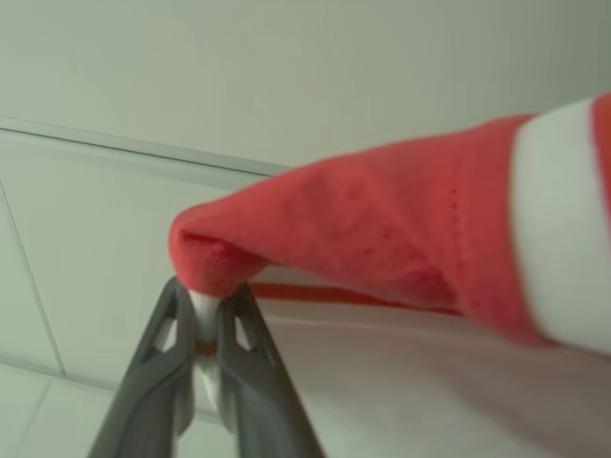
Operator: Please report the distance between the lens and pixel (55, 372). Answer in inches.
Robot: 52.2
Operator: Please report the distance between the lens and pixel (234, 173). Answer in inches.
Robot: 31.9
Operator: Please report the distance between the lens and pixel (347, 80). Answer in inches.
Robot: 28.3
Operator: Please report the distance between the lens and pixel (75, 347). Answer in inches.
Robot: 47.9
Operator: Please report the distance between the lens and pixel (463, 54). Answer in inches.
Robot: 27.6
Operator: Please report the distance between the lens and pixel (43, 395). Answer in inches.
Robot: 51.3
